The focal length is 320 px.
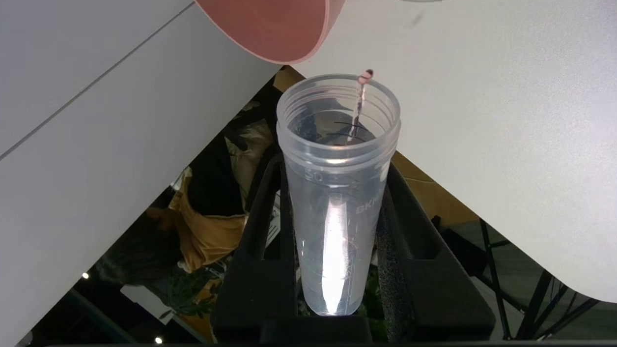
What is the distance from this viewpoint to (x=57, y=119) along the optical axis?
1.100 feet

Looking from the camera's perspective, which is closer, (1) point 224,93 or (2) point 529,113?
(2) point 529,113

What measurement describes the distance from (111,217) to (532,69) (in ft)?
2.192

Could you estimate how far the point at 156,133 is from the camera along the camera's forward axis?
0.537 m

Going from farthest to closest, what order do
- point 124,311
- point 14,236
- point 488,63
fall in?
1. point 124,311
2. point 14,236
3. point 488,63

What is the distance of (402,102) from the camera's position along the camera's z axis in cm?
32.8

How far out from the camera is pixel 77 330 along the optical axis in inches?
104.41

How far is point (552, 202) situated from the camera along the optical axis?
295 mm

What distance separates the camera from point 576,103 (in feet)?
0.703

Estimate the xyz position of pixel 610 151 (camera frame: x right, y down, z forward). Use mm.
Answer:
(214, -16, 224)

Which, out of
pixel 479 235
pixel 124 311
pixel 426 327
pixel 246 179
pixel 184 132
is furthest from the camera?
pixel 124 311

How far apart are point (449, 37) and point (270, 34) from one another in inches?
5.50

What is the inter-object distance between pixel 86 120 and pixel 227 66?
286mm

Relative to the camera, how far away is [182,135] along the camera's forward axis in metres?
0.623

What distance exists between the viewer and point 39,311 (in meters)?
0.590

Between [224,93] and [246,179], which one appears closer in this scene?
[224,93]

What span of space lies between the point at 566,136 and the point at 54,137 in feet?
1.611

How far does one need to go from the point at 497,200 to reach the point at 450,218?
49.62 inches

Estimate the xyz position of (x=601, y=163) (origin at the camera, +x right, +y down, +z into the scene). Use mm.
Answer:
(218, -7, 236)

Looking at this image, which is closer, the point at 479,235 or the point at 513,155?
the point at 513,155

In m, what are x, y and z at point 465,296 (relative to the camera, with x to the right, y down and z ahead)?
(0.034, 0.027, 0.069)

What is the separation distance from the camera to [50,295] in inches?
23.14

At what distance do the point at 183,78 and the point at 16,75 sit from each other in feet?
0.783
